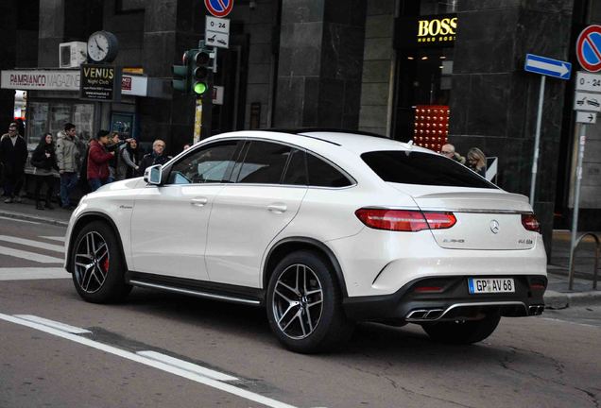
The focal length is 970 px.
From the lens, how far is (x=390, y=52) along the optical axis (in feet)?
78.1

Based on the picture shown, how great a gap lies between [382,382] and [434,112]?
1691cm

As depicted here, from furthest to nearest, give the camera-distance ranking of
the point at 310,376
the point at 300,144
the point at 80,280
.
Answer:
the point at 80,280 → the point at 300,144 → the point at 310,376

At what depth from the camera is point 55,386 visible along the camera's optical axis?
5.94 meters

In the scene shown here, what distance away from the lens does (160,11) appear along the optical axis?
23.1 metres

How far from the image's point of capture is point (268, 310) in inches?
297

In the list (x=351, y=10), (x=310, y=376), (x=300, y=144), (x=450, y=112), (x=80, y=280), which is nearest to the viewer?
(x=310, y=376)

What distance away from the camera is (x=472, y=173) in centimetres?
810

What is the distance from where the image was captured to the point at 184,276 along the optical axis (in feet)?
27.4

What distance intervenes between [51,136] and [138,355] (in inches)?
658

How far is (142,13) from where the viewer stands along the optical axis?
30.2 m

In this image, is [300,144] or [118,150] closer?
[300,144]

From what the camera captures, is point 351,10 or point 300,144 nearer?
point 300,144

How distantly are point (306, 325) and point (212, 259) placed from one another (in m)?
1.17

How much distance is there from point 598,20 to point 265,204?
59.4 ft

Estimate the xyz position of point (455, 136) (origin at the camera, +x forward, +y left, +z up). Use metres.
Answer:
(16.66, -2.66, 1.16)

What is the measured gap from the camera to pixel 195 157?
8.77m

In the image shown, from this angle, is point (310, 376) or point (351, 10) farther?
point (351, 10)

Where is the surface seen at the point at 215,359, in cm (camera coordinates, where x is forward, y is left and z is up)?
(698, 61, -112)

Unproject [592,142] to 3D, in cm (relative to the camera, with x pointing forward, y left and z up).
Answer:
(2352, -711, 151)

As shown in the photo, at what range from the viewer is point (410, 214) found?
22.7 feet

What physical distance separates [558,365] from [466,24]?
983 cm

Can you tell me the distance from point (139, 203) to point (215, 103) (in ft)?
59.9
